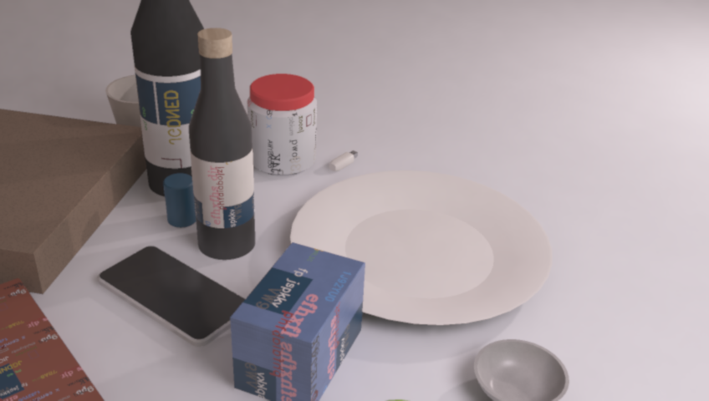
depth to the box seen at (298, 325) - 607 millimeters
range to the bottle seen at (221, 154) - 735 millimeters
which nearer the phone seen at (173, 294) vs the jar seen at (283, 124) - the phone
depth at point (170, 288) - 748 millimeters
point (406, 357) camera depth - 695 millimeters
